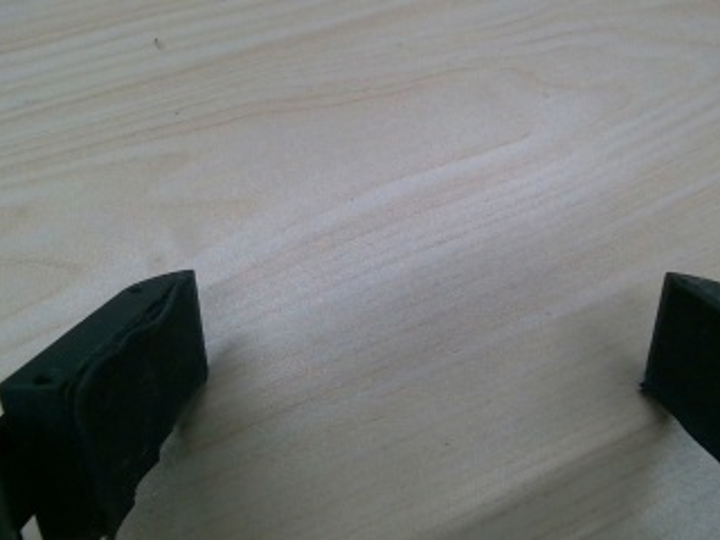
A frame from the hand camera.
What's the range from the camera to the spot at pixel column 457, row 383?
The spot at pixel column 457, row 383 sits about 104 mm away.
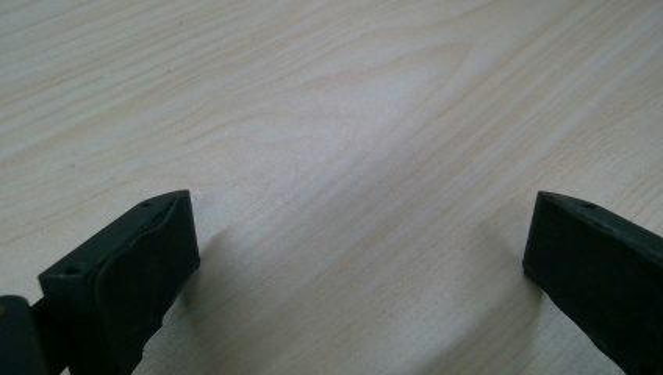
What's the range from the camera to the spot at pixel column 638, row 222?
The spot at pixel column 638, row 222 sits about 102 mm away.
